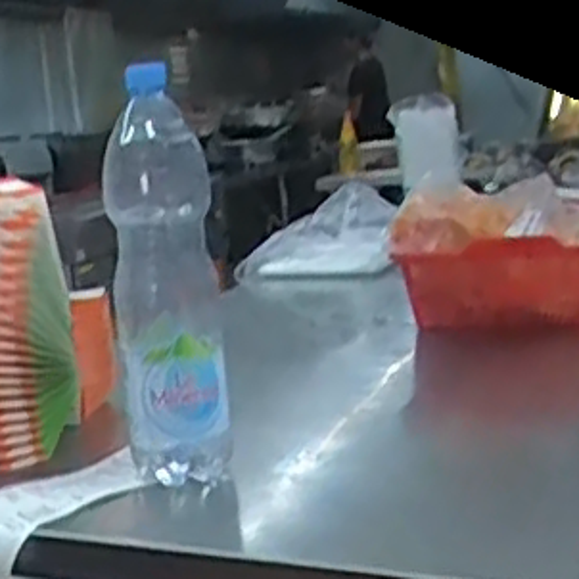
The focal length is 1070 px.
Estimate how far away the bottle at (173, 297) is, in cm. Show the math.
Opposite edges: (143, 64), (181, 485)
Actual span ≈ 34.6 cm
Apparent span = √((181 - 143)² + (485 - 64)²) = 423 px
Distance from the camera = focal length · actual span / apparent span = 1070 · 34.6 / 423 = 87.5 cm
